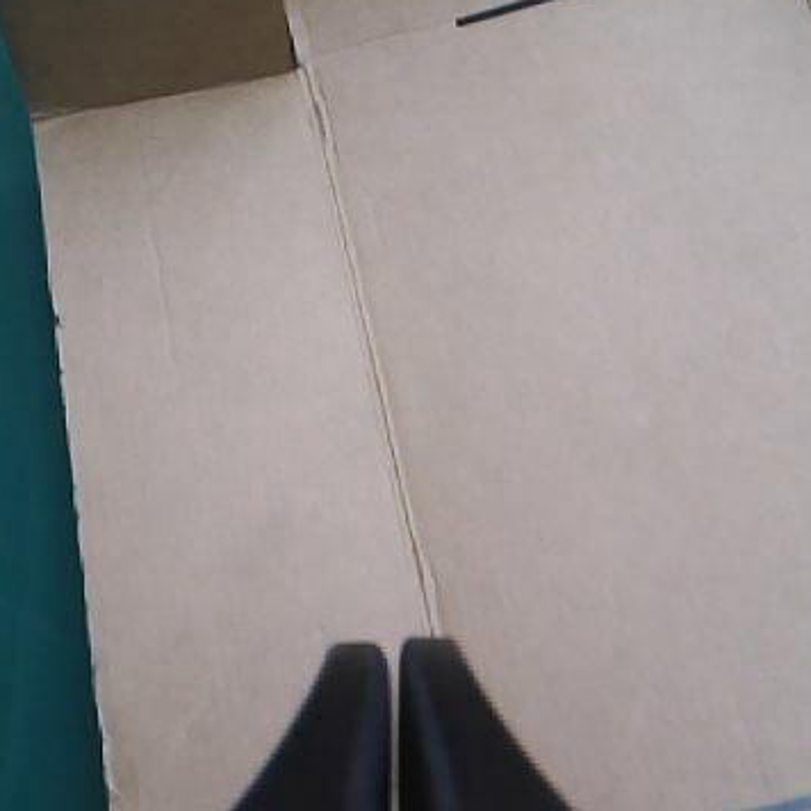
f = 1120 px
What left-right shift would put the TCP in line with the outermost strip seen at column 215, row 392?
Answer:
Left by 5 cm.
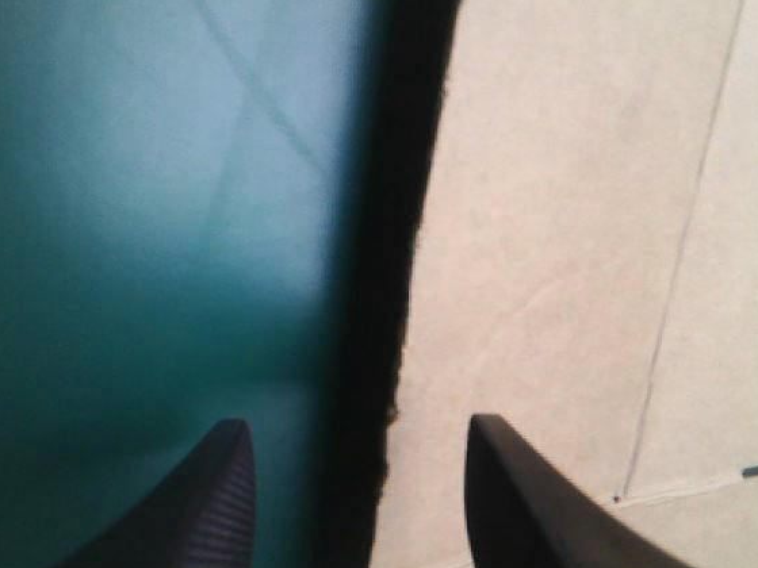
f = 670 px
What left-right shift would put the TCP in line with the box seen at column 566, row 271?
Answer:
Right by 5 cm.
